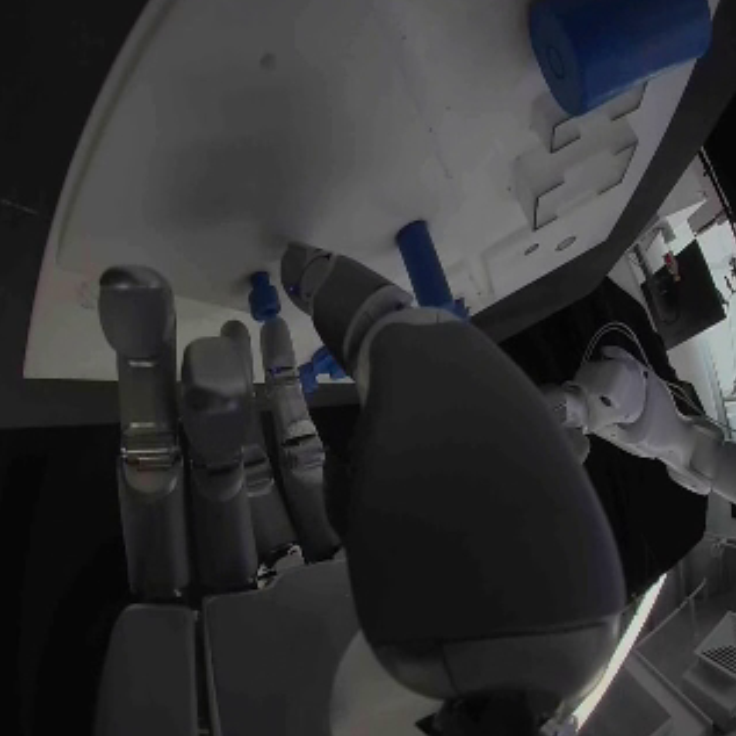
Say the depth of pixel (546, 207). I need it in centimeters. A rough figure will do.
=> 15
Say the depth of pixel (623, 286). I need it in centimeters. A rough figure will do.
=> 125
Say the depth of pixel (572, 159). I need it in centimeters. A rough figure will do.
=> 12
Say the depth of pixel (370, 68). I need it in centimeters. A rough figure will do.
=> 7
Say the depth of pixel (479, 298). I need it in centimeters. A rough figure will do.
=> 31
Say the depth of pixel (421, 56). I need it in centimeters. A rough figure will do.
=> 8
